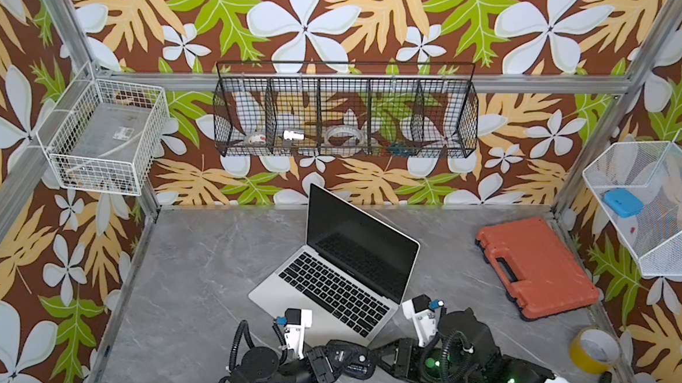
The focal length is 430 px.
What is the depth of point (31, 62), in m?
0.772
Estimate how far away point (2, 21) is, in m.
0.700
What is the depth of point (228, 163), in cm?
115.6
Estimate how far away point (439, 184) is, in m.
1.203
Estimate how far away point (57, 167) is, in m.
0.765
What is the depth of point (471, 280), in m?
1.070
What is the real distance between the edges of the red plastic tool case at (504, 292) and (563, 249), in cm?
19.9
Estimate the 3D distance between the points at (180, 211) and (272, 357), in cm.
74.2
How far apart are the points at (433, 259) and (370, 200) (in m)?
0.270
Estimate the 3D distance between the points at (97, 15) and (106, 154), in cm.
28.8
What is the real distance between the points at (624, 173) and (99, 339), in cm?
129.4
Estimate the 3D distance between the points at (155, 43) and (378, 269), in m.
0.717
